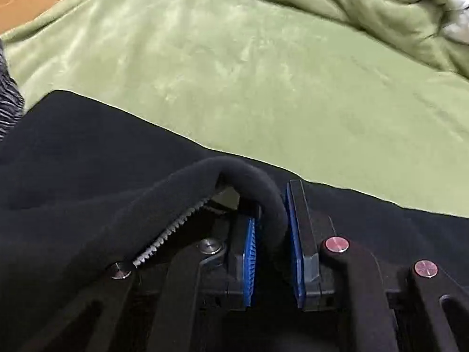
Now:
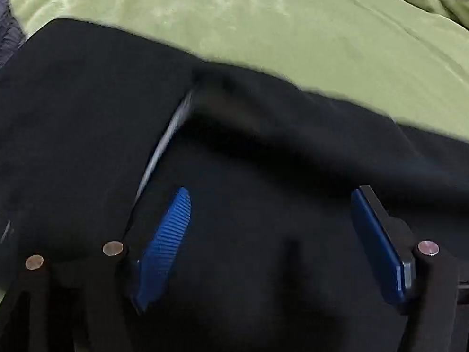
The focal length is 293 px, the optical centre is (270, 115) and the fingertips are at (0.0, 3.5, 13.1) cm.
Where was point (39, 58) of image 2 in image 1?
[38, 139]
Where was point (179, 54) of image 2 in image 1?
[182, 143]
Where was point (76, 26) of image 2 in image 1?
[76, 102]
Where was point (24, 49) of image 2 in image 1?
[22, 125]
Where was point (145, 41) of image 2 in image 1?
[147, 124]
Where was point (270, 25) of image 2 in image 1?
[276, 99]
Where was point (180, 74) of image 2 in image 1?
[183, 167]
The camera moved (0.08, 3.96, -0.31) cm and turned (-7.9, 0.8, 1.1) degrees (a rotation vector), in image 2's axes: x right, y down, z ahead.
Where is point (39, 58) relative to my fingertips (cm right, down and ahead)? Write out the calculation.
Match in image 1: (38, 139)
Lens distortion: too large to triangulate
Depth ~ 17.0 cm
Right of the camera ~ -17.8 cm
Down from the camera ~ -4.4 cm
From the fingertips = (right, down, depth) - fingertips = (-17.8, -4.4, 17.0) - (0.0, 3.5, 13.1) = (-17.8, -7.9, 3.9) cm
Between the fingers? no
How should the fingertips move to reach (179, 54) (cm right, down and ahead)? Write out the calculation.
Match in image 1: (182, 143)
Lens distortion: too large to triangulate
Depth ~ 21.9 cm
Right of the camera ~ -7.2 cm
Down from the camera ~ -4.9 cm
From the fingertips = (right, down, depth) - fingertips = (-7.2, -4.9, 21.9) - (0.0, 3.5, 13.1) = (-7.2, -8.4, 8.8) cm
Between the fingers? no
